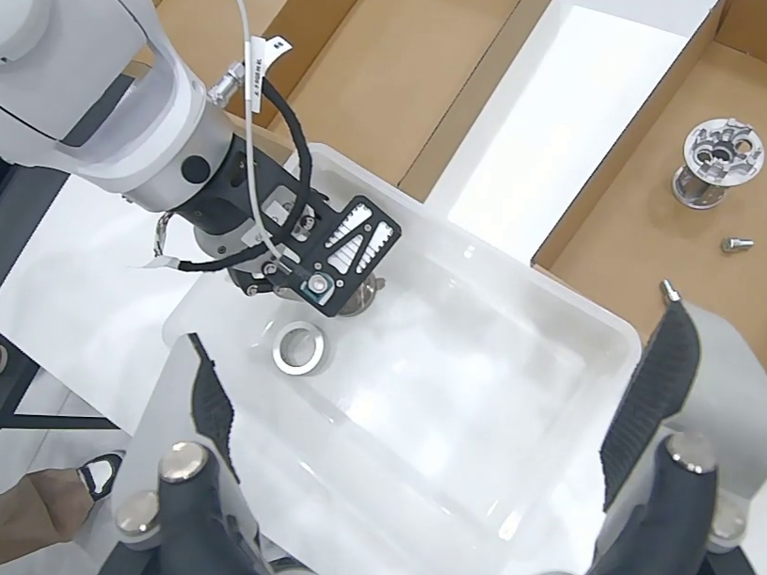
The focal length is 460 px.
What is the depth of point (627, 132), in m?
0.356
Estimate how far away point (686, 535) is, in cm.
6.7
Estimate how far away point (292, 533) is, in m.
0.378
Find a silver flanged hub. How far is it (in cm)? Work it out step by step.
Position in the image: (722, 152)
Edges: (691, 130), (732, 187)
Size in the image = √((732 - 691)² + (187 - 130)²) = 70 px
Real size ≈ 5.5 cm
Depth = focal length × real size / size in the image = 460 × 5.5 / 70 = 36.1 cm
